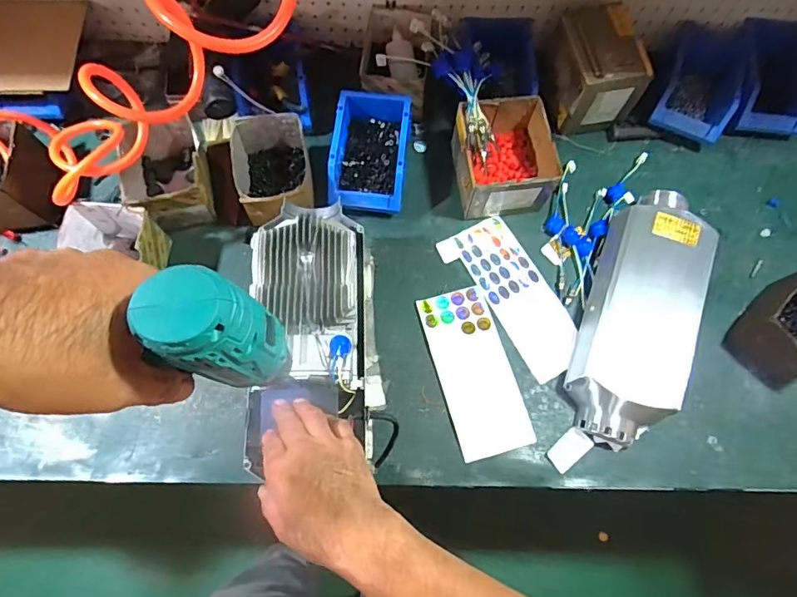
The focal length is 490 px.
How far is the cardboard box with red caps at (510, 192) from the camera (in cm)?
77.4
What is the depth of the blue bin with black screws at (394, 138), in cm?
77.9
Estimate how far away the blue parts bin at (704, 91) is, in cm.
82.4
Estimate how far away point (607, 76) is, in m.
0.74
